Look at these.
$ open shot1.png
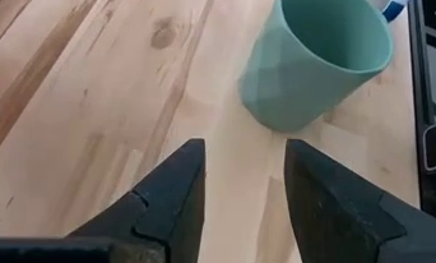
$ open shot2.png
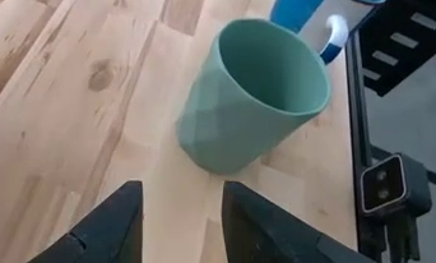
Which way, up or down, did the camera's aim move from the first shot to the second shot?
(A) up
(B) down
(A)
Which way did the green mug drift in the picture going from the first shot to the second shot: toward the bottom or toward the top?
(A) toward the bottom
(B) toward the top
(A)
